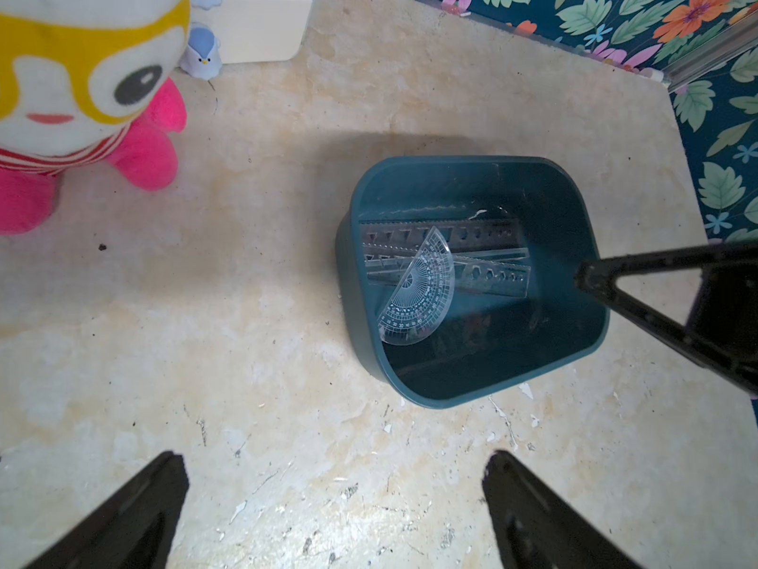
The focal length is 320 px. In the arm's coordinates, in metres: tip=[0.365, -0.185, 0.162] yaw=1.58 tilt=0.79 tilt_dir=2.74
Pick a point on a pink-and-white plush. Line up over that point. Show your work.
Pink-and-white plush: pixel (38, 98)
Spot straight below the gripper: (265, 408)
Error right in the picture ≈ -0.098 m
Error up in the picture ≈ 0.108 m
Picture right, in the arm's axes = (cos(yaw), sin(yaw)) = (cos(1.58), sin(1.58)) = (-0.009, 1.000)
Picture up, in the arm's axes = (-sin(yaw), cos(yaw)) = (-1.000, -0.009)
Move = error right × picture right + error up × picture up = -0.098 × (-0.009, 1.000) + 0.108 × (-1.000, -0.009) = (-0.107, -0.099) m
Target = tip + move = (0.365, -0.185) + (-0.107, -0.099) = (0.258, -0.284) m
Distance to move = √((-0.107)² + (-0.099)²) = 0.146 m
Already lined up (within 0.02 m)? 0.146 ≥ 0.02, so no
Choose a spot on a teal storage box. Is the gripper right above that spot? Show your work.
Teal storage box: pixel (466, 390)
Spot straight below the gripper: (265, 408)
Error right in the picture ≈ 0.129 m
Error up in the picture ≈ 0.012 m
Picture right, in the arm's axes = (cos(yaw), sin(yaw)) = (cos(1.58), sin(1.58)) = (-0.009, 1.000)
Picture up, in the arm's axes = (-sin(yaw), cos(yaw)) = (-1.000, -0.009)
Move = error right × picture right + error up × picture up = 0.129 × (-0.009, 1.000) + 0.012 × (-1.000, -0.009) = (-0.013, 0.129) m
Target = tip + move = (0.365, -0.185) + (-0.013, 0.129) = (0.352, -0.056) m
Distance to move = √((-0.013)² + 0.129²) = 0.130 m
Lined up (within 0.02 m)? 0.130 ≥ 0.02, so no
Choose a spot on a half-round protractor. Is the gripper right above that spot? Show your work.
Half-round protractor: pixel (418, 296)
Spot straight below the gripper: (265, 408)
Error right in the picture ≈ 0.129 m
Error up in the picture ≈ 0.084 m
Picture right, in the arm's axes = (cos(yaw), sin(yaw)) = (cos(1.58), sin(1.58)) = (-0.009, 1.000)
Picture up, in the arm's axes = (-sin(yaw), cos(yaw)) = (-1.000, -0.009)
Move = error right × picture right + error up × picture up = 0.129 × (-0.009, 1.000) + 0.084 × (-1.000, -0.009) = (-0.085, 0.128) m
Target = tip + move = (0.365, -0.185) + (-0.085, 0.128) = (0.280, -0.057) m
Distance to move = √((-0.085)² + 0.128²) = 0.154 m
Lined up (within 0.02 m)? 0.154 ≥ 0.02, so no
